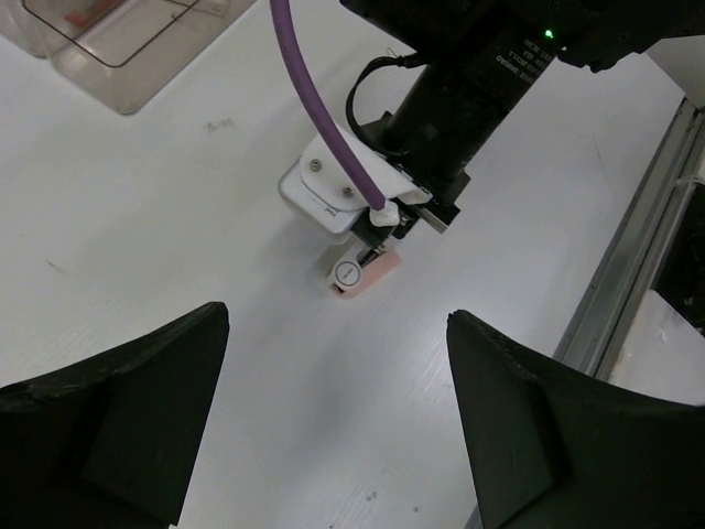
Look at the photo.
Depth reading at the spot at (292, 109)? about 41.1 centimetres
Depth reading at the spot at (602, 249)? about 49.4 centimetres
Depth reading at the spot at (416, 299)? about 40.0 centimetres
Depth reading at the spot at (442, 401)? about 38.1 centimetres
